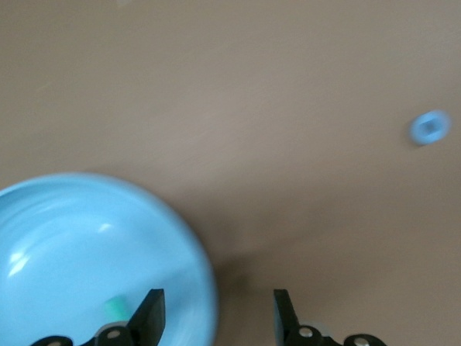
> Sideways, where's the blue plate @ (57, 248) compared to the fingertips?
12.6 cm to the left
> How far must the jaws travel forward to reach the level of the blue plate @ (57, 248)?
approx. 6.3 cm
